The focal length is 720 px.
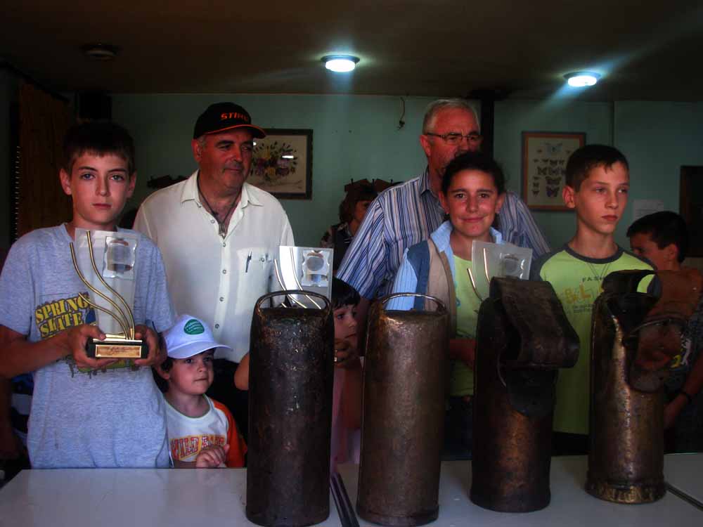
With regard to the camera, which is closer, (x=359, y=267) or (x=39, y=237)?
(x=39, y=237)

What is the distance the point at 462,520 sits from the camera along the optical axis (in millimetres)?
1241

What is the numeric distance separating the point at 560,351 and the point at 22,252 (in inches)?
49.1

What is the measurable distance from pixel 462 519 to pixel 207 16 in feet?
11.7

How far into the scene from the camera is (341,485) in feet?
4.63

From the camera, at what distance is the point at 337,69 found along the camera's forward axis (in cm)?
520

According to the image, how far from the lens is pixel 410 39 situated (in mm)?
4539

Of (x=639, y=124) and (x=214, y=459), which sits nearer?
(x=214, y=459)

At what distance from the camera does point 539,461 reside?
1271mm

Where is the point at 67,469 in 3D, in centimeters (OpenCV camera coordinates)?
(-59, 42, 148)

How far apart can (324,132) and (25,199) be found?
2.49 m

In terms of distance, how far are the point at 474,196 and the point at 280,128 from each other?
4456 mm

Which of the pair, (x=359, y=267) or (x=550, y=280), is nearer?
(x=550, y=280)

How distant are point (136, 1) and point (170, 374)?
2.50m

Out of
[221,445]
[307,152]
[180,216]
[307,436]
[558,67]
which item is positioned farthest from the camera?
[307,152]

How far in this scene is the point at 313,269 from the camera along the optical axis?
140cm

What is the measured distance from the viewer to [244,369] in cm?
189

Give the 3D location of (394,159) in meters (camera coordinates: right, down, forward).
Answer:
(0.38, -0.92, 6.36)

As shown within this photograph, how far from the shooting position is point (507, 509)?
4.15 feet

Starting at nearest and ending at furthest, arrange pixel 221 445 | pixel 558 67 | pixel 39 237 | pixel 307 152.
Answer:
1. pixel 39 237
2. pixel 221 445
3. pixel 558 67
4. pixel 307 152

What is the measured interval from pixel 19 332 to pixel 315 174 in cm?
475

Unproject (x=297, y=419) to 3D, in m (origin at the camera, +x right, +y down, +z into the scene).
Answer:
(-0.09, 0.26, 1.17)

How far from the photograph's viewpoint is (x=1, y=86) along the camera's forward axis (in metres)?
5.20
